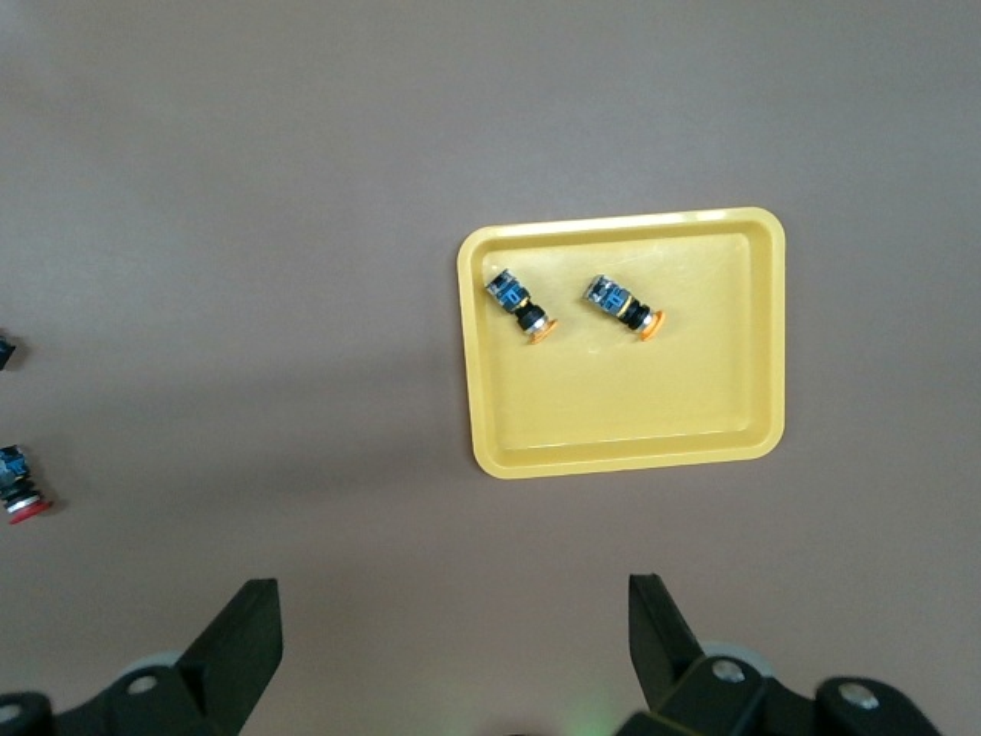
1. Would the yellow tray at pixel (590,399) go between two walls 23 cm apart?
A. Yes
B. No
B
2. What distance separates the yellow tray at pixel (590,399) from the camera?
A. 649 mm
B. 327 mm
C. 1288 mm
A
